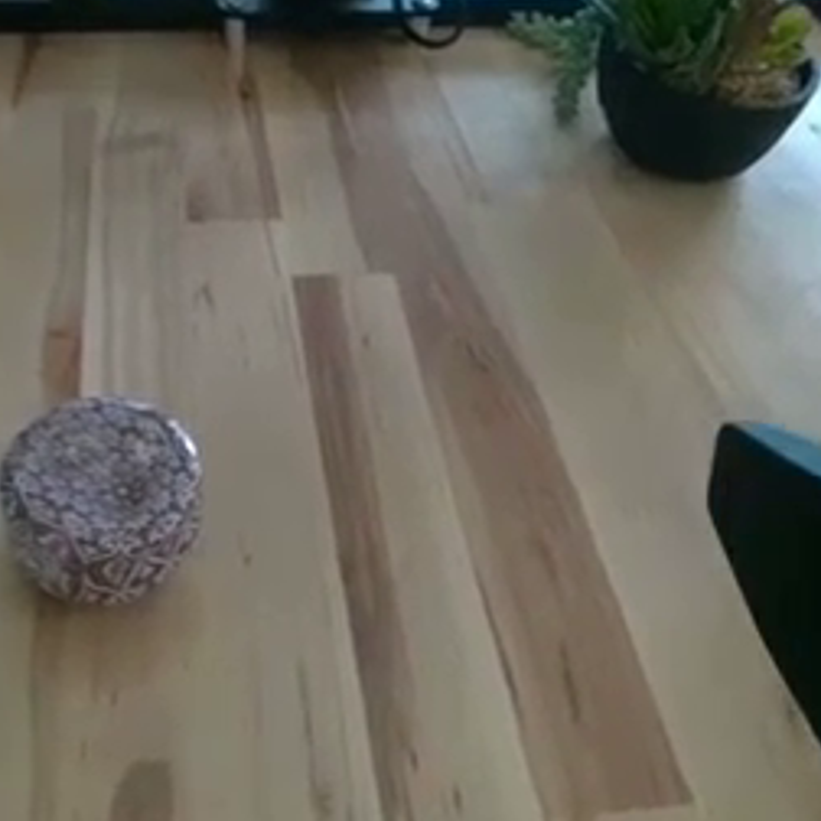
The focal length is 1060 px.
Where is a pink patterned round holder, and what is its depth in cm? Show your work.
Position in the image: (102, 460)
Opposite edges: (100, 399), (100, 604)
Size in the image = 604 - 399 = 205 px
Actual size ≈ 6.5 cm
Depth = focal length × actual size / size in the image = 1060 × 6.5 / 205 = 33.6 cm
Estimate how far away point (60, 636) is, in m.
0.33
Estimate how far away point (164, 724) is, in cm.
30.7
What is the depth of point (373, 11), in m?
0.60
